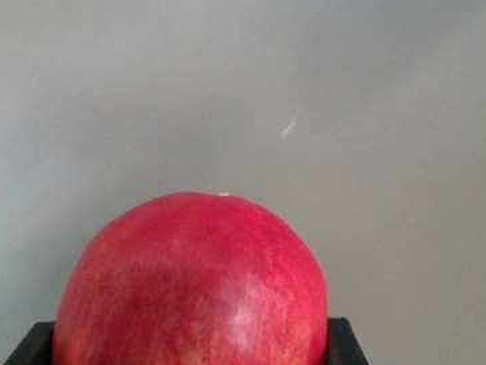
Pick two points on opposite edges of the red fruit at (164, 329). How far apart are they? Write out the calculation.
Real span ≈ 6.9 cm
Edge pixels: (54, 329), (326, 329)
Span in the image = 326 − 54 = 272 px
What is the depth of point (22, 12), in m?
0.314
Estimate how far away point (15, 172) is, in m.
0.337
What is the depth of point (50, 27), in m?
0.317
